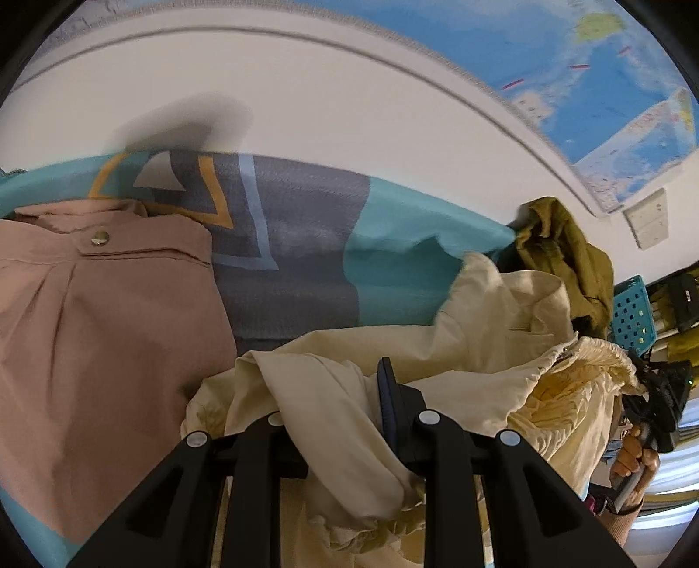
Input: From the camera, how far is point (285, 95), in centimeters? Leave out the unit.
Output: 12.6
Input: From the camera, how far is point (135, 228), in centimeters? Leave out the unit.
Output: 13.9
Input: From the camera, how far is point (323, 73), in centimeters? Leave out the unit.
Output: 11.4
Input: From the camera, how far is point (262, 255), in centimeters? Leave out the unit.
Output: 22.1
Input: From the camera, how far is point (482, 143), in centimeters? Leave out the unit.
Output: 16.8
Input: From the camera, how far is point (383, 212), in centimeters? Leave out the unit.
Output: 22.5
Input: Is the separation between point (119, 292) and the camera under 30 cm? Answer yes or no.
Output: yes
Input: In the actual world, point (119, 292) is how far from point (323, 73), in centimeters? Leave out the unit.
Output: 17.2
